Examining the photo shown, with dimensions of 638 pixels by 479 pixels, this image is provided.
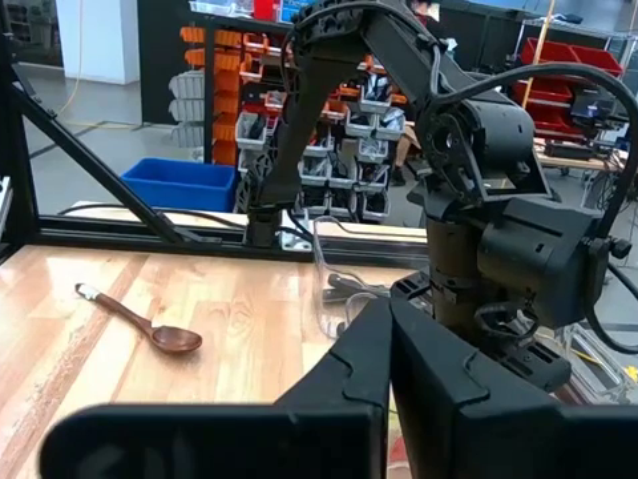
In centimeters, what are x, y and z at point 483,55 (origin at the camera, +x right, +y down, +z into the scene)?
(178.9, -200.2, 453.7)

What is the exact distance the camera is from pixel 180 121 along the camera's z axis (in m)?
2.676

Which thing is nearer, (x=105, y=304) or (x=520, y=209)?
(x=520, y=209)

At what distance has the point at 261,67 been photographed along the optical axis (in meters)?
2.181

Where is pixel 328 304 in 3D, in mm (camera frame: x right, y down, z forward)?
(15, 91, 607)

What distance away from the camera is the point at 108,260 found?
66.6 centimetres

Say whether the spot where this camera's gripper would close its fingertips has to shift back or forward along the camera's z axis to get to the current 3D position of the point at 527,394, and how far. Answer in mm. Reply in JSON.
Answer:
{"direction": "back", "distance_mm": 50}

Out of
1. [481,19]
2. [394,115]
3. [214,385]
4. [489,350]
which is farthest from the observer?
[481,19]

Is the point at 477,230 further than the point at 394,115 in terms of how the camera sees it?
No

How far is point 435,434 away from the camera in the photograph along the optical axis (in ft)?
0.216

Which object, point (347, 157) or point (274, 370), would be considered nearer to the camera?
point (274, 370)

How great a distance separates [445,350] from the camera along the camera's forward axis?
2.87 inches

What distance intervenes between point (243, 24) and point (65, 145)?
1.853 m

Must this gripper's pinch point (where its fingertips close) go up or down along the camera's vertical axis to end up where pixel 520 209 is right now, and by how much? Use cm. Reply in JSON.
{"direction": "up", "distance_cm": 3.9}

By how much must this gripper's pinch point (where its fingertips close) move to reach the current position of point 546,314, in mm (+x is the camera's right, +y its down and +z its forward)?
(122, 27, 142)

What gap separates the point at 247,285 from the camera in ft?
2.107

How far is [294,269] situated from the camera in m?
0.702

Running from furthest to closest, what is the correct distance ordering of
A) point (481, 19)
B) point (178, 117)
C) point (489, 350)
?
point (481, 19)
point (178, 117)
point (489, 350)

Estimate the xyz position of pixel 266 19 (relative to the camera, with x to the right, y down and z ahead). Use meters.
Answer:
(-0.260, -1.103, 2.157)

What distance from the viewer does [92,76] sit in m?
5.164

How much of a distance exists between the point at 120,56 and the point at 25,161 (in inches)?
205.28

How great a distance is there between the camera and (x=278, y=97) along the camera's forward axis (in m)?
2.256

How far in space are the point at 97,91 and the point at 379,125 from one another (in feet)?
14.025

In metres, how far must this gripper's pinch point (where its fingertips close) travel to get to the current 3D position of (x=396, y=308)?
0.012

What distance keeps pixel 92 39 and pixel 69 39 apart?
0.258 m

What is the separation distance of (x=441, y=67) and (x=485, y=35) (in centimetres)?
490.7

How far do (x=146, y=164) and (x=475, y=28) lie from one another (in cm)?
379.1
